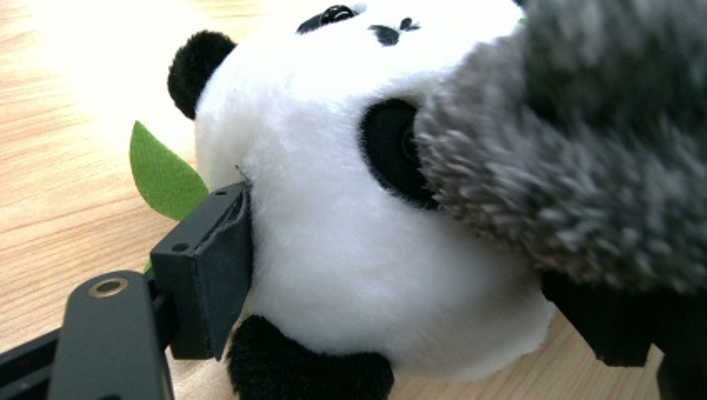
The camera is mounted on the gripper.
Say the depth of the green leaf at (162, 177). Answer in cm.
roughly 13.1 cm
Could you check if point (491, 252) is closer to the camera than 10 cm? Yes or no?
yes
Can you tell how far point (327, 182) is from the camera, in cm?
roughly 7.9 cm
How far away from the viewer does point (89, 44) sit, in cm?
roughly 20.5 cm
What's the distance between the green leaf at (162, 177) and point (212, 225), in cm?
roughly 7.0 cm
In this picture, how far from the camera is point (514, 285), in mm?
roughly 78 mm
